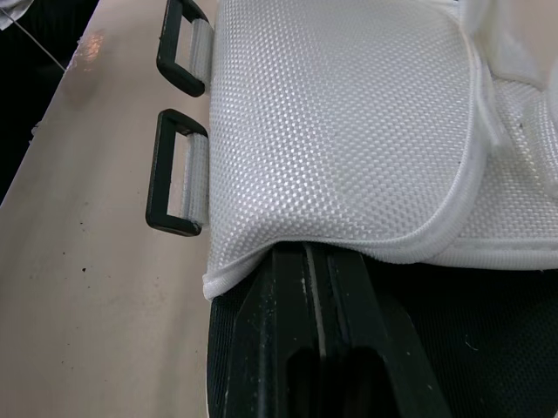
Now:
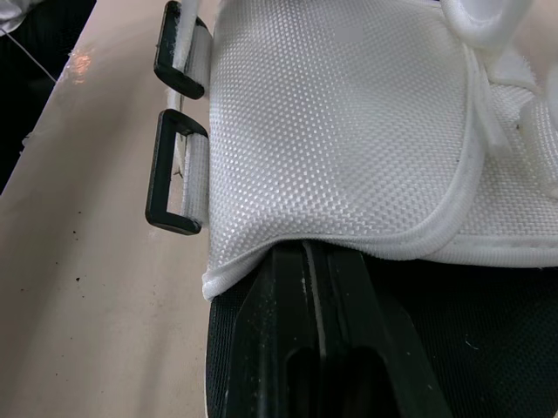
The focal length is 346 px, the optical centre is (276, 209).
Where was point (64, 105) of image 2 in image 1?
[72, 94]
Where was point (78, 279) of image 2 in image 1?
[84, 269]
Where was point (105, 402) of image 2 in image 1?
[108, 393]
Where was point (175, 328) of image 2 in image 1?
[178, 321]
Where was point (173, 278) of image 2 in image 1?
[178, 270]
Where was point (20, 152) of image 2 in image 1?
[29, 142]
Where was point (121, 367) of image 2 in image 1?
[125, 359]
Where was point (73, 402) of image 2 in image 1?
[78, 391]
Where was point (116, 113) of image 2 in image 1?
[123, 102]
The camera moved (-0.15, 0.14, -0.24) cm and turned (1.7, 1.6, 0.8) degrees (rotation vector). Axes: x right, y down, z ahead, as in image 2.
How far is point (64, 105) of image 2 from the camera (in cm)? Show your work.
Same point in image 1: (72, 94)
Lens distortion: small
Without the rotation = (72, 94) rotated by (-1.7, -1.6, -0.8) degrees = (59, 106)
Parallax in x = 59 − 64 = -5 px, too small to triangulate
Depth ≈ 22.9 cm
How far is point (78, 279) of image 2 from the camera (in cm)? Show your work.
Same point in image 1: (84, 269)
Lens distortion: small
Without the rotation = (84, 269) rotated by (-1.7, -1.6, -0.8) degrees = (71, 284)
Parallax in x = 71 − 78 = -7 px, too small to triangulate
Depth ≈ 14.1 cm
